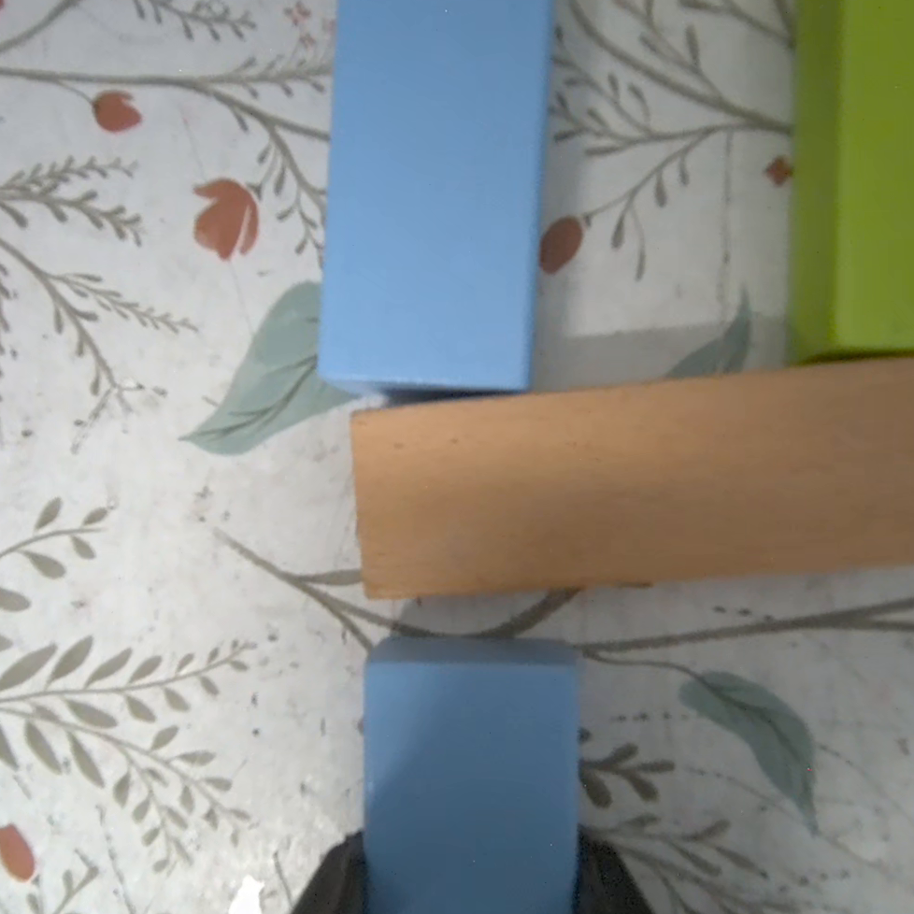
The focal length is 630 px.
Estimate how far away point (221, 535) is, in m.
0.10
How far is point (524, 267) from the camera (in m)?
0.08
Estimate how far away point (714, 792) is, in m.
0.10
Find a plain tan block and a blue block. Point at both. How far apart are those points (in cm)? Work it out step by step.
Plain tan block: at (764, 471), depth ≈ 7.9 cm
Blue block: at (471, 716), depth ≈ 8.3 cm
Gap in the image plane ≈ 4.8 cm
Depth gap = 8.3 − 7.9 = 0.4 cm
Total distance = √(gap in the image plane² + depth gap²) = √(4.8² + 0.4²) = 4.8 cm
